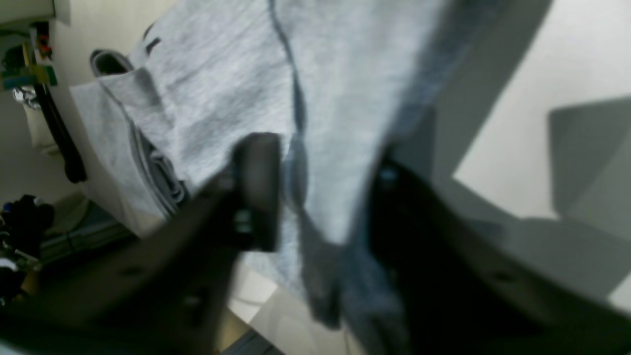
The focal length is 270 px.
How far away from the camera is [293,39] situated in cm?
10.6

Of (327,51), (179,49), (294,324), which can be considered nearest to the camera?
(327,51)

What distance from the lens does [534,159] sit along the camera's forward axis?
76 mm

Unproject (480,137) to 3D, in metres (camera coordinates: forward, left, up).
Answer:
(0.085, -0.052, 0.013)

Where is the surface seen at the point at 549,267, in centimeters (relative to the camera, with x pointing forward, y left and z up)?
(8.4, -7.3, -2.8)

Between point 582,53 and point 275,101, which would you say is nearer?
point 582,53

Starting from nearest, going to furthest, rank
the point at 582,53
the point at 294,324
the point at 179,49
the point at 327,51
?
the point at 582,53, the point at 327,51, the point at 179,49, the point at 294,324

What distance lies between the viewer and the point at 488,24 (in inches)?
2.86

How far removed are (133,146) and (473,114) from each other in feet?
0.847

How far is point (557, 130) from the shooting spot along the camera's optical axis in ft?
0.232

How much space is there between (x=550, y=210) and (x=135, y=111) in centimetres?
25.1

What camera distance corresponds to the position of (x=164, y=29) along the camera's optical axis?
152 mm

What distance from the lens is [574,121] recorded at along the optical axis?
68 millimetres

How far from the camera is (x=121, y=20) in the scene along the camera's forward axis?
22.4 cm

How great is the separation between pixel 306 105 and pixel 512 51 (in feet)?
0.238

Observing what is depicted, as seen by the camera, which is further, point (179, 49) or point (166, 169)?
point (166, 169)

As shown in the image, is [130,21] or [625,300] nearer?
[625,300]

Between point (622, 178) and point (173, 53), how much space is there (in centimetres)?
19.4

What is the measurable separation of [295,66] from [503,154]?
0.267 feet

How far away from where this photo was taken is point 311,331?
0.196m

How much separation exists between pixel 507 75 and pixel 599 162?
0.104 ft

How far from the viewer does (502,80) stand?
76 millimetres

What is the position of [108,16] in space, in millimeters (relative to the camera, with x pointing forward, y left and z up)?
(237, 184, 144)
